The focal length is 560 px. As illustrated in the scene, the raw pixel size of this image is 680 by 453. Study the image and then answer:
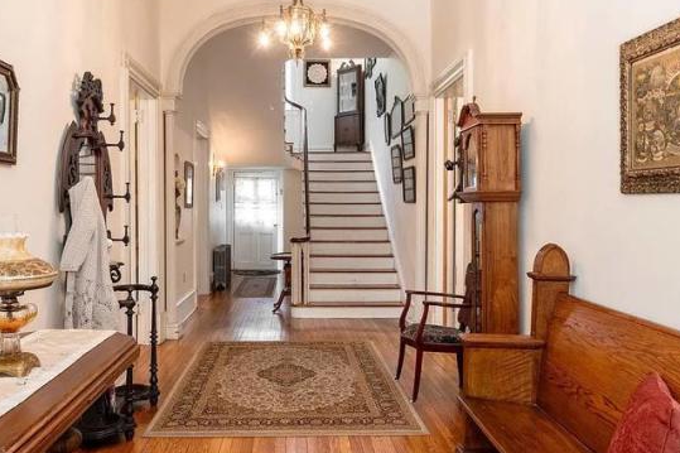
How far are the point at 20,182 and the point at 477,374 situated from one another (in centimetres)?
225

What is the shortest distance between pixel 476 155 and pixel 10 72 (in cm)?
240

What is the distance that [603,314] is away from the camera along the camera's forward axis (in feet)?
7.65

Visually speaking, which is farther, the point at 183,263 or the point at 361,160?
the point at 361,160

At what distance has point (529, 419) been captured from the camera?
8.03 ft

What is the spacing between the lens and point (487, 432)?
2315 mm

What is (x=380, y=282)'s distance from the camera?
7117 millimetres

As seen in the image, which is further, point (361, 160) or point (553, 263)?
point (361, 160)

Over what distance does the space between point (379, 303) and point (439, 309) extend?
1.53 meters

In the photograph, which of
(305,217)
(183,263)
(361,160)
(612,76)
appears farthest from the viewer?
(361,160)

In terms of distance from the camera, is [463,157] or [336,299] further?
[336,299]

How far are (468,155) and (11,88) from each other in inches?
97.7

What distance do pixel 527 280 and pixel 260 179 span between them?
8015 mm

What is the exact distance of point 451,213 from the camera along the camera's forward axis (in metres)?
5.29

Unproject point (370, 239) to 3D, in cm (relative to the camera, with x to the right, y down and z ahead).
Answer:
(40, 20, 816)

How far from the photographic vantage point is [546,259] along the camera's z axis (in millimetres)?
2745

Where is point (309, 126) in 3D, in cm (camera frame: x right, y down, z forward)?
(-68, -205, 1170)

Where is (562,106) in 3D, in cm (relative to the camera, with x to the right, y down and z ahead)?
(105, -57, 288)

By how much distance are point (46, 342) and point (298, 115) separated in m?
9.89

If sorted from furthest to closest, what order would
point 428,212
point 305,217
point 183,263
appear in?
point 305,217 → point 183,263 → point 428,212

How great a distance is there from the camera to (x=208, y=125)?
813cm

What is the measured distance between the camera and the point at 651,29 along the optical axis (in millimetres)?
2160

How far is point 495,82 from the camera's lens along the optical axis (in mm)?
3825
